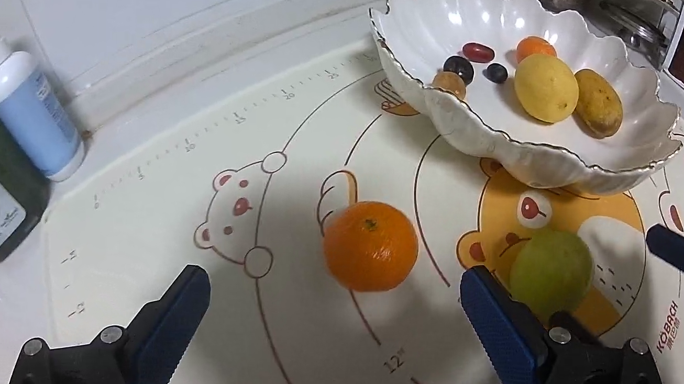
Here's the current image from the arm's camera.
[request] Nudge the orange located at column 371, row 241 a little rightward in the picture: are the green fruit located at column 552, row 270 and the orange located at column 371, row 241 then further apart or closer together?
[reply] Closer together.
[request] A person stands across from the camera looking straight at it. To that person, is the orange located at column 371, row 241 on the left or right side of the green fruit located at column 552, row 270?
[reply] Right.
